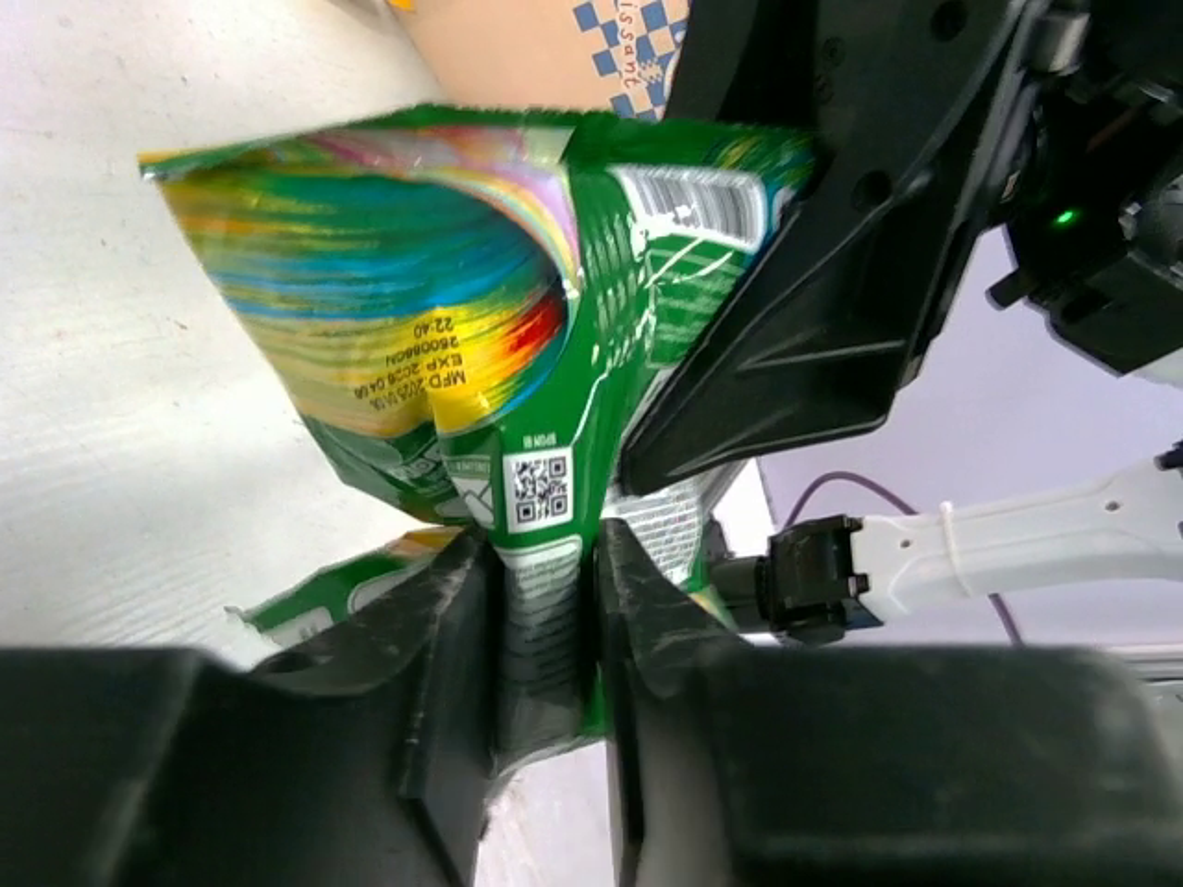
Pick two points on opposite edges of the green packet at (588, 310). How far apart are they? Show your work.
Actual span ≈ 11.2 cm
Endpoints: (336, 464), (806, 178)
Apparent span = √((806 − 336)² + (464 − 178)²) = 550 px
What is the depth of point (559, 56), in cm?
39.9
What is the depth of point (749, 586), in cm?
56.5
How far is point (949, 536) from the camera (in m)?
0.483
